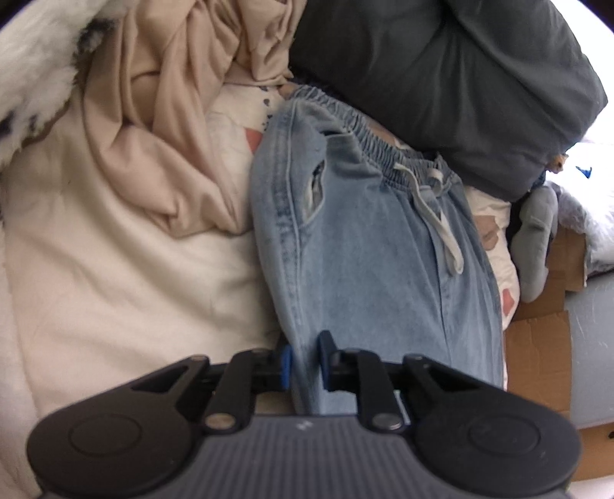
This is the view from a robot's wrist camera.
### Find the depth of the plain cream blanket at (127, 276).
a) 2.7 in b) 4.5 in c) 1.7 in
b

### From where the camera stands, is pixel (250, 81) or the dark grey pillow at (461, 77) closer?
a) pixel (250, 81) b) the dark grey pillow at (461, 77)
a

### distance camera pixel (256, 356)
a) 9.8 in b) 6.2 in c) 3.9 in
c

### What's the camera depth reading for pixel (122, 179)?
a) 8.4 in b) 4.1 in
b

